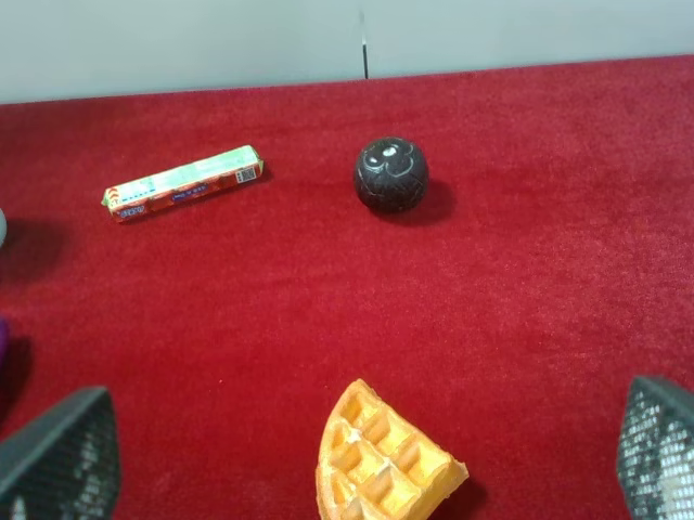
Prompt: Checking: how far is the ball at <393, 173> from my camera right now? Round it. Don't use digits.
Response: fifty centimetres

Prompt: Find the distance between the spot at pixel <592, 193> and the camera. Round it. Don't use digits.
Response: fifty-three centimetres

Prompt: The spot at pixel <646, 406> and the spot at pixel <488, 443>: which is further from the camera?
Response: the spot at pixel <488, 443>

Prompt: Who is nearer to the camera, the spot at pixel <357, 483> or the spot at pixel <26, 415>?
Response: the spot at pixel <357, 483>

